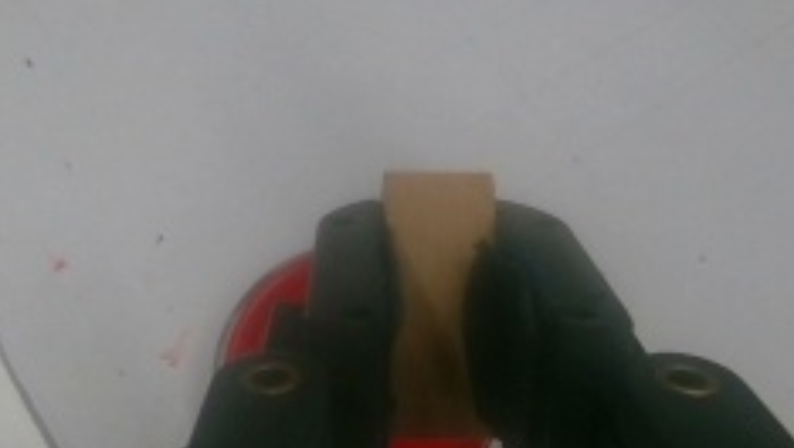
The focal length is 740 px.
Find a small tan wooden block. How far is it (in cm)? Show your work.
Location: (439, 201)
Edge pixels: (439, 174), (439, 436)
Span in the image = 436 - 174 = 262 px
Physical span ≈ 3.5 cm
Depth = focal length · physical span / span in the image = 740 · 3.5 / 262 = 9.9 cm
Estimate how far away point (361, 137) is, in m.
0.25
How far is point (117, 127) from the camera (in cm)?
23.7
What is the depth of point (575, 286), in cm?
8.5
